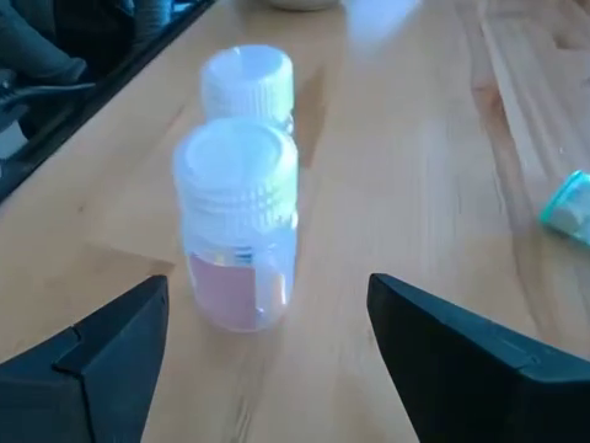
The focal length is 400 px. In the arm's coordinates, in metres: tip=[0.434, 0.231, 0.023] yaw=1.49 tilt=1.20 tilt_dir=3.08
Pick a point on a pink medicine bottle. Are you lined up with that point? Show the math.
Pink medicine bottle: pixel (235, 159)
Where the gripper would land if lowered straight down: (275, 345)
Error right in the image ≈ -0.009 m
Error up in the image ≈ 0.014 m
Image right, in the arm's axes = (cos(yaw), sin(yaw)) = (cos(1.49), sin(1.49)) = (0.081, 0.997)
Image up, in the arm's axes = (-sin(yaw), cos(yaw)) = (-0.997, 0.081)
Move = error right × image right + error up × image up = -0.009 × (0.081, 0.997) + 0.014 × (-0.997, 0.081) = (-0.015, -0.008) m
Goal = tip + move = (0.434, 0.231) + (-0.015, -0.008) = (0.419, 0.223) m
Distance to move = √((-0.015)² + (-0.008)²) = 0.017 m
Lined up (within 0.02 m)? 0.017 < 0.02, so yes
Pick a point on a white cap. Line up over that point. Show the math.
White cap: pixel (248, 71)
Where the gripper would land if lowered straight down: (275, 345)
Error right in the image ≈ -0.004 m
Error up in the image ≈ 0.063 m
Image right, in the arm's axes = (cos(yaw), sin(yaw)) = (cos(1.49), sin(1.49)) = (0.081, 0.997)
Image up, in the arm's axes = (-sin(yaw), cos(yaw)) = (-0.997, 0.081)
Move = error right × image right + error up × image up = -0.004 × (0.081, 0.997) + 0.063 × (-0.997, 0.081) = (-0.063, 0.001) m
Goal = tip + move = (0.434, 0.231) + (-0.063, 0.001) = (0.371, 0.232) m
Distance to move = √((-0.063)² + 0.001²) = 0.063 m
Lined up to begin with (within 0.02 m)? 0.063 ≥ 0.02, so no
